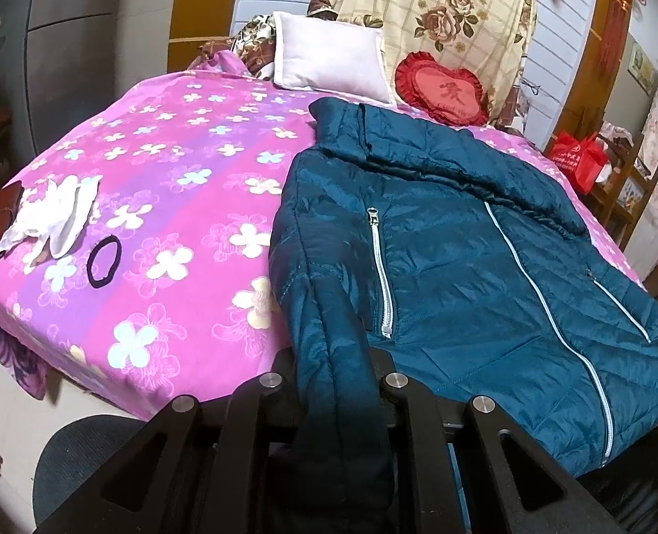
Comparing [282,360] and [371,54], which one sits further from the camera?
[371,54]

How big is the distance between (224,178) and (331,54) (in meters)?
0.734

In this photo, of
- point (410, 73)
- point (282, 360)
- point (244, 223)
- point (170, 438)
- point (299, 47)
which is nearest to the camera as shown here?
point (170, 438)

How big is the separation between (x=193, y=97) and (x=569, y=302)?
76.4cm

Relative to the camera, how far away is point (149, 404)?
0.441ft

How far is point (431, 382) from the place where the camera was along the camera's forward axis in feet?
0.512

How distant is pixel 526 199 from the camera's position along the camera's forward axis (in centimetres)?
35.2

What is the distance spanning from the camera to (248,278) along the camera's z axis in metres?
0.211

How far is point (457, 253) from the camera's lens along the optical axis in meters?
0.251

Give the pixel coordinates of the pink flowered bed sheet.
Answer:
(174, 165)

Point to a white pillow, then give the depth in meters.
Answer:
(331, 56), 0.737 meters

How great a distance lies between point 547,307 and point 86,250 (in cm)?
43.4

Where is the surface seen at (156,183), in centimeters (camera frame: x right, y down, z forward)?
(-19.8, -9.5, 27.6)

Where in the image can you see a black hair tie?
[103, 264]

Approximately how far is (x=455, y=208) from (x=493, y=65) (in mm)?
1178

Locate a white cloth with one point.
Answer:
[58, 215]

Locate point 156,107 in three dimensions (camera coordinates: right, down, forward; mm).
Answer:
(-373, -338, 460)

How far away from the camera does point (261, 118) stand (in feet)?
1.558

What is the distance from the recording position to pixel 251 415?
0.217 ft

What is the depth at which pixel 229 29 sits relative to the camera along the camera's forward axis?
3.010ft

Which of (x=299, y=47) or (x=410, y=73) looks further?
(x=410, y=73)

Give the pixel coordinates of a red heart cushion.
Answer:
(442, 91)

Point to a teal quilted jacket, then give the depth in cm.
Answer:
(475, 257), 25.5 cm
